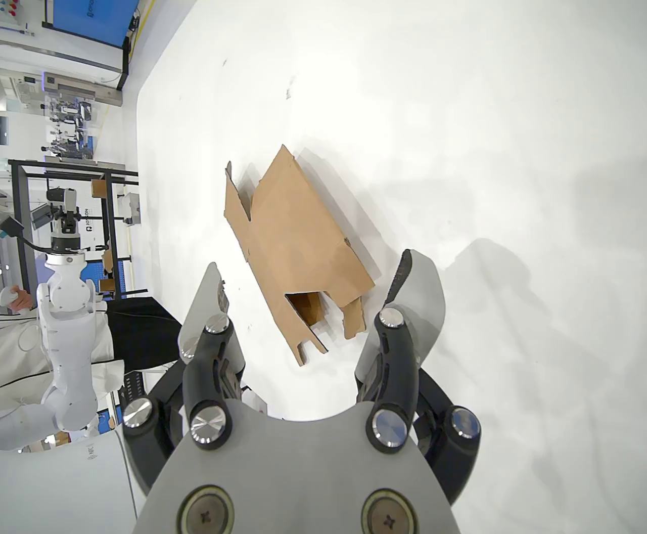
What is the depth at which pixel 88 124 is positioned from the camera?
4062 mm

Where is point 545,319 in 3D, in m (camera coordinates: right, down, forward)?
(0.126, 0.033, 0.119)

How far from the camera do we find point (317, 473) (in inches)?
1.98

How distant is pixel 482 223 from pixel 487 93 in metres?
0.074

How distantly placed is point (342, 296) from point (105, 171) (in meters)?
1.655

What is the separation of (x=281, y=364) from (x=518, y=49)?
337 millimetres

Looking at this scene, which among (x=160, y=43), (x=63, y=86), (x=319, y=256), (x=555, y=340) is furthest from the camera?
(x=63, y=86)

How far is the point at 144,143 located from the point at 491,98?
827 mm

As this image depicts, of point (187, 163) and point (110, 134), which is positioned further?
point (110, 134)

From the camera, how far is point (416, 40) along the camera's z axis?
15.3cm

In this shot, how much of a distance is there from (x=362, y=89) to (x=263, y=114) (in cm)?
14.0

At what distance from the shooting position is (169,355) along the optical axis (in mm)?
896

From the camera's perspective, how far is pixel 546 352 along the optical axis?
0.119 m

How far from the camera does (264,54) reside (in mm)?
270

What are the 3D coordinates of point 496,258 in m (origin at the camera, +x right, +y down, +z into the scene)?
(0.108, 0.001, 0.133)

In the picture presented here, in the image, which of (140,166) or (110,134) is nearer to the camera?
(140,166)

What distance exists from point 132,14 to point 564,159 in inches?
196.82

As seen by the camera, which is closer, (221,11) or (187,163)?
(221,11)

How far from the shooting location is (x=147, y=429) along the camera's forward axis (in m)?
0.065

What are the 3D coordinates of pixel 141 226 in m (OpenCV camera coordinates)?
(-0.524, -0.093, 0.760)

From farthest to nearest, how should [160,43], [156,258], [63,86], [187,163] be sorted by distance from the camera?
1. [63,86]
2. [160,43]
3. [156,258]
4. [187,163]

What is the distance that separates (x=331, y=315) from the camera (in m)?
0.230

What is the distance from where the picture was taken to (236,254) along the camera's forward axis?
0.354 metres
